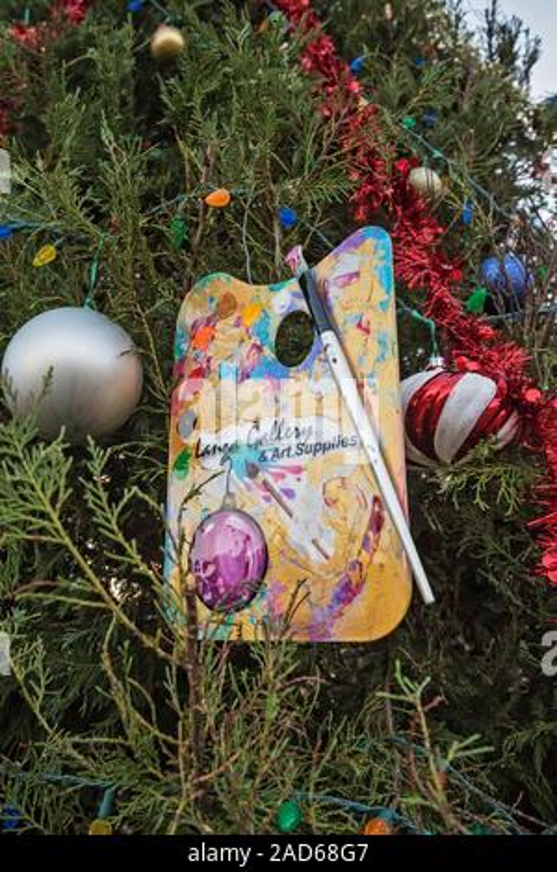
Looking at the pink glitter ornament seen at [229, 559], how wide is it, in metres?
0.07
What is the true length of the white paintbrush, not its size in pixels, in metres?
0.36
I'm wondering whether the red and white striped ornament seen at [453, 414] is less wide than 0.044 m. (yes/no)
no
need width of the artist's paint palette
Report lengths in metres.
0.22
